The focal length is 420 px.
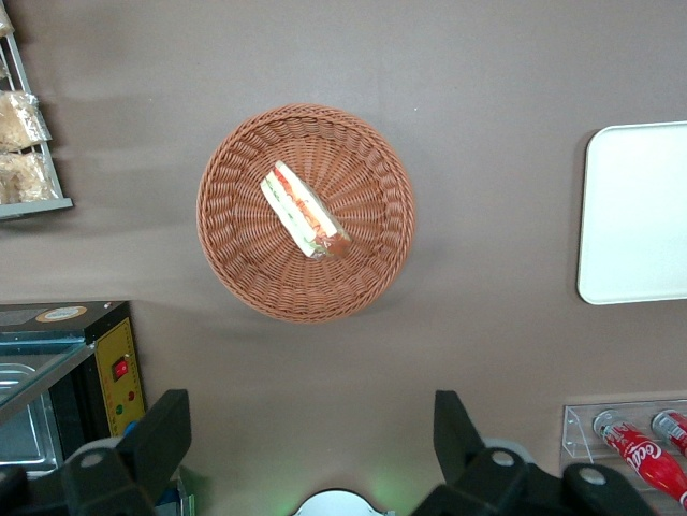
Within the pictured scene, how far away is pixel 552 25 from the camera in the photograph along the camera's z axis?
1.829ft

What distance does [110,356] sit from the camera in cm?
57.7

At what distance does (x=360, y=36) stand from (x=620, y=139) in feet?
1.302

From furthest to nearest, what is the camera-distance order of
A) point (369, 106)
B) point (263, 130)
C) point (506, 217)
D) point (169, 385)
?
point (169, 385) → point (506, 217) → point (369, 106) → point (263, 130)

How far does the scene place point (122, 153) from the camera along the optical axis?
23.14 inches

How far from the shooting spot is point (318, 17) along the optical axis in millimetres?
551

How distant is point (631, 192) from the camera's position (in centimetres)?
60.9

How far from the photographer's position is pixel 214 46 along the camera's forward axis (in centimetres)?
55.7

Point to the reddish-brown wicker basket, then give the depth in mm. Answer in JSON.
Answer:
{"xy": [231, 259], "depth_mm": 593}

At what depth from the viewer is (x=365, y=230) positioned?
603 mm

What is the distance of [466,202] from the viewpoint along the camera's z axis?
0.611m

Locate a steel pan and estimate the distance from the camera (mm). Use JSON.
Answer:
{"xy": [28, 432], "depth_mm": 557}

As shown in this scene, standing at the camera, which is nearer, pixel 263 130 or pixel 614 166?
pixel 263 130

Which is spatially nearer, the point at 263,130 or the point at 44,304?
the point at 263,130

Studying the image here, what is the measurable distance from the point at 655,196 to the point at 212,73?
0.661 metres

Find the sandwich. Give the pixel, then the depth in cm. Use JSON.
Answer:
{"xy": [303, 210], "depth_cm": 51.3}

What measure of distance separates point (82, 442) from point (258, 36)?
58.7 centimetres

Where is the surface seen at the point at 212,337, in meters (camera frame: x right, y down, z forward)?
(-0.212, 0.116, 0.656)

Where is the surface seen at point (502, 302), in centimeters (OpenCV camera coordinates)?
(24.4, 6.1, 64.9)

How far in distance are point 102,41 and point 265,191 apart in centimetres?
29.7

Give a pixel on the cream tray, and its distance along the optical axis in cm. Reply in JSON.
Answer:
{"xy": [639, 215], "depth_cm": 61.7}
